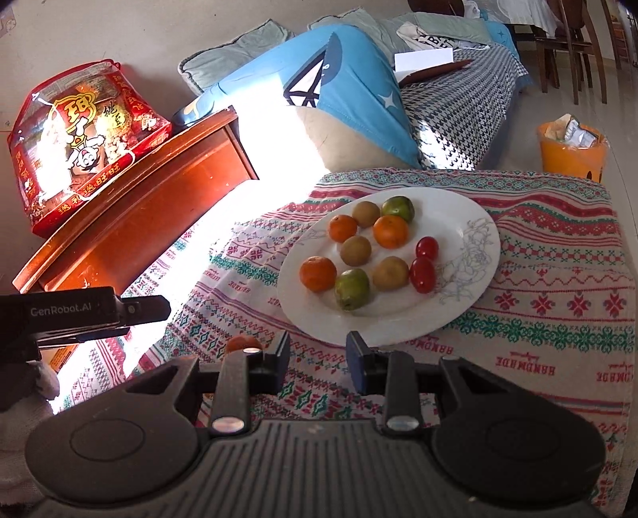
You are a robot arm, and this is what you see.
The camera's distance to the surface at (x=342, y=267) comes out to 10.9 inches.
Between the surface at (x=371, y=64) and the surface at (x=459, y=163), the one that comes first in depth is the surface at (x=371, y=64).
The direct distance between the surface at (x=342, y=267) and the surface at (x=459, y=163) works out to 17.3 inches.
Of the surface at (x=475, y=332) and the surface at (x=122, y=110), the one nearer the lens is the surface at (x=475, y=332).
Comparing the surface at (x=445, y=192) and the surface at (x=240, y=70), the more distant object is the surface at (x=240, y=70).
